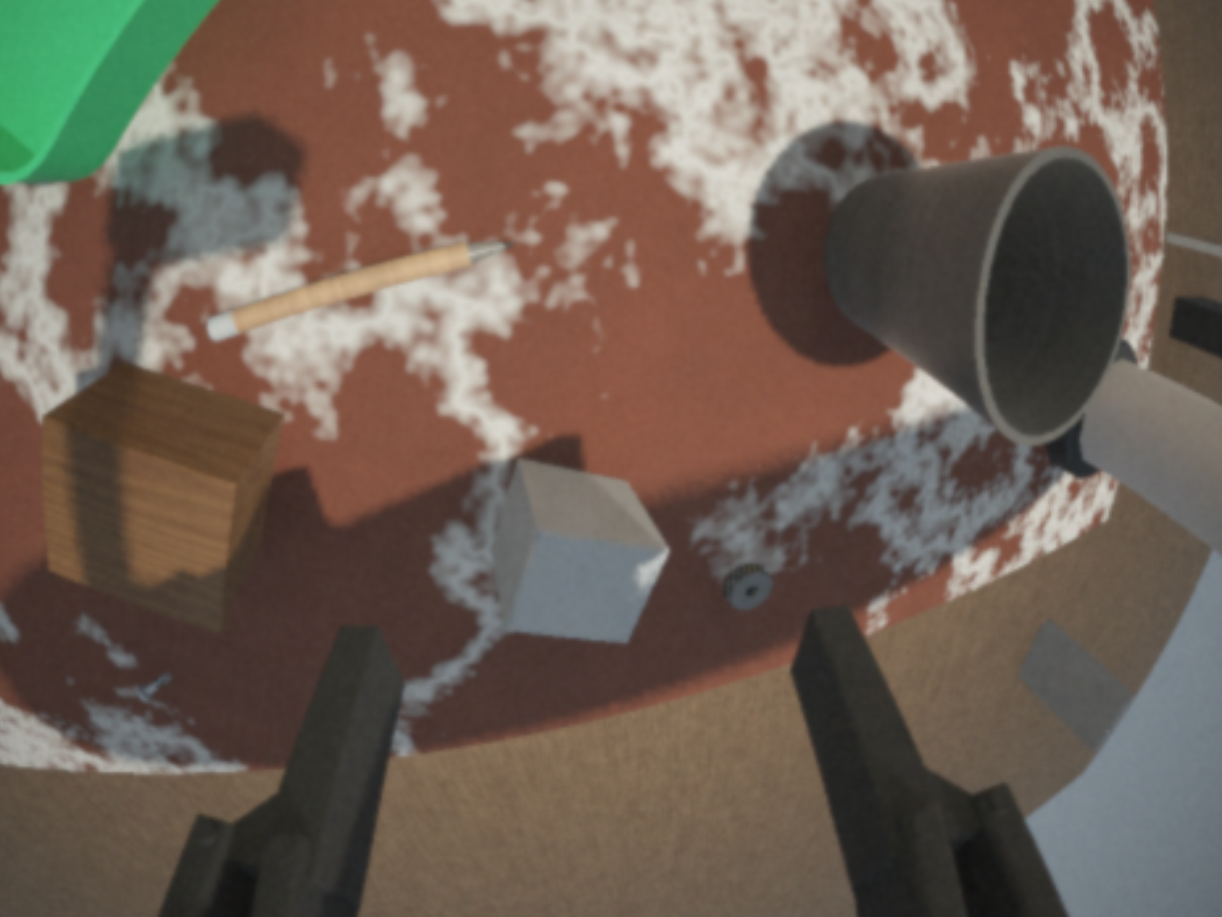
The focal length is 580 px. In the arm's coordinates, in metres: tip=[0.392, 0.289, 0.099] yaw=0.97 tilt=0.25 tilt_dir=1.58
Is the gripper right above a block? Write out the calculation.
Block: at (575, 554)
Spot straight below the gripper: (530, 457)
Error right in the image ≈ 0.005 m
Error up in the image ≈ -0.010 m
Image right, in the arm's axes = (cos(yaw), sin(yaw)) = (cos(0.97), sin(0.97)) = (0.565, 0.825)
Image up, in the arm's axes = (-sin(yaw), cos(yaw)) = (-0.825, 0.565)
Move = error right × image right + error up × image up = 0.005 × (0.565, 0.825) + (-0.010) × (-0.825, 0.565) = (0.011, -0.002) m
Target = tip + move = (0.392, 0.289) + (0.011, -0.002) = (0.403, 0.287) m
Length of the move = √(0.011² + (-0.002)²) = 0.011 m
Lined up (within 0.02 m)? 0.011 < 0.02, so yes
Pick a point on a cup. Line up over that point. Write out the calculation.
Cup: at (1038, 280)
Spot straight below the gripper: (530, 457)
Error right in the image ≈ 0.177 m
Error up in the image ≈ 0.068 m
Image right, in the arm's axes = (cos(yaw), sin(yaw)) = (cos(0.97), sin(0.97)) = (0.565, 0.825)
Image up, in the arm's axes = (-sin(yaw), cos(yaw)) = (-0.825, 0.565)
Move = error right × image right + error up × image up = 0.177 × (0.565, 0.825) + 0.068 × (-0.825, 0.565) = (0.044, 0.184) m
Target = tip + move = (0.392, 0.289) + (0.044, 0.184) = (0.436, 0.473) m
Length of the move = √(0.044² + 0.184²) = 0.189 m
Lined up already (within 0.02 m)? 0.189 ≥ 0.02, so no
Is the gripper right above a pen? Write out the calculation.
Pen: at (351, 285)
Spot straight below the gripper: (530, 457)
Error right in the image ≈ -0.050 m
Error up in the image ≈ 0.065 m
Image right, in the arm's axes = (cos(yaw), sin(yaw)) = (cos(0.97), sin(0.97)) = (0.565, 0.825)
Image up, in the arm's axes = (-sin(yaw), cos(yaw)) = (-0.825, 0.565)
Move = error right × image right + error up × image up = -0.050 × (0.565, 0.825) + 0.065 × (-0.825, 0.565) = (-0.082, -0.005) m
Target = tip + move = (0.392, 0.289) + (-0.082, -0.005) = (0.310, 0.284) m
Length of the move = √((-0.082)² + (-0.005)²) = 0.082 m
Lined up (within 0.02 m)? 0.082 ≥ 0.02, so no
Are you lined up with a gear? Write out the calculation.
Gear: at (746, 586)
Spot straight below the gripper: (530, 457)
Error right in the image ≈ 0.085 m
Error up in the image ≈ -0.070 m
Image right, in the arm's axes = (cos(yaw), sin(yaw)) = (cos(0.97), sin(0.97)) = (0.565, 0.825)
Image up, in the arm's axes = (-sin(yaw), cos(yaw)) = (-0.825, 0.565)
Move = error right × image right + error up × image up = 0.085 × (0.565, 0.825) + (-0.070) × (-0.825, 0.565) = (0.106, 0.031) m
Target = tip + move = (0.392, 0.289) + (0.106, 0.031) = (0.498, 0.320) m
Length of the move = √(0.106² + 0.031²) = 0.110 m
Lined up (within 0.02 m)? 0.110 ≥ 0.02, so no
